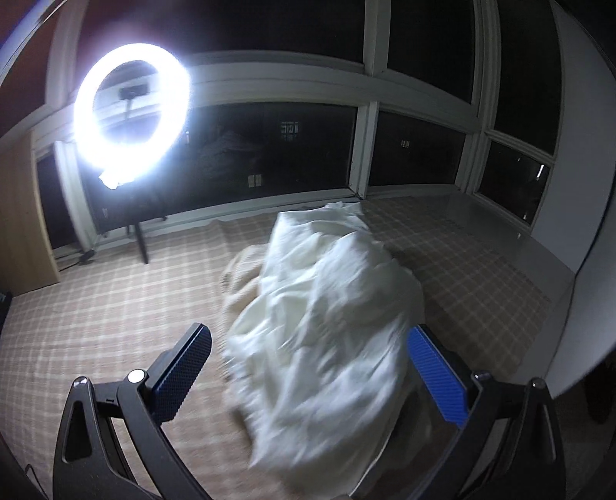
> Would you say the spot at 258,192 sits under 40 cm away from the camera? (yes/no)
no
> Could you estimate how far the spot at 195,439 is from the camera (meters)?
~0.205 m
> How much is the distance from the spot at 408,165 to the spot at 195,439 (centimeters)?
~101.6 cm
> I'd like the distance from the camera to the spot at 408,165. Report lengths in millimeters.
~831 mm
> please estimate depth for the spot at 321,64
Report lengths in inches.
~18.5 in
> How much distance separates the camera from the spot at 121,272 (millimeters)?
~438 mm
